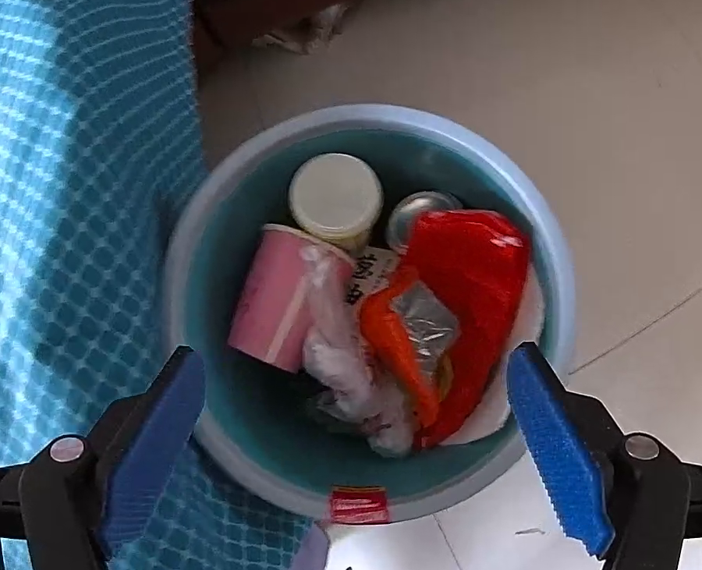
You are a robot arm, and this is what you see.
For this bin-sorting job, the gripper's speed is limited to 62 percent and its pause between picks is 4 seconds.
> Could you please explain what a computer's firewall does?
A firewall monitors network traffic and blocks connections that its rules do not allow.
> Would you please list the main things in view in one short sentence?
There is a round bin holding a pink cup, a white-lidded container, a metal can and red, orange and clear wrappers, with a blue cloth and gripper fingers around it.
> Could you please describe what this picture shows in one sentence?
The picture looks down into a round blue bin of discarded packaging on a tiled floor, with a blue patterned cloth at the left and two gripper fingers at the lower edges.
> From this vantage point, how far off is the red bag at <473, 265>?
~11.0 inches
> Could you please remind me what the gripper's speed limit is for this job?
62 percent.
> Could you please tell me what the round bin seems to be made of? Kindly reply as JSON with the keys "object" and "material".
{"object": "round bin", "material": "plastic"}
